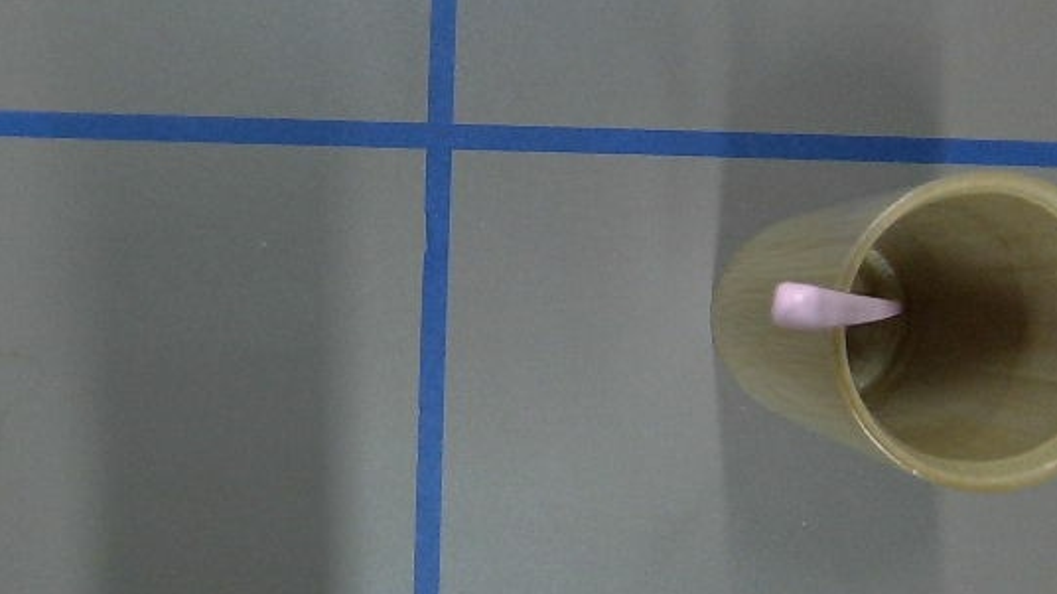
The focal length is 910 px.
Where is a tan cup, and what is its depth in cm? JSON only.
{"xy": [996, 383], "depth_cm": 28.0}
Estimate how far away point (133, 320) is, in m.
0.35
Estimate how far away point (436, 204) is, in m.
0.35
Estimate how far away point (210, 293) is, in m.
0.35
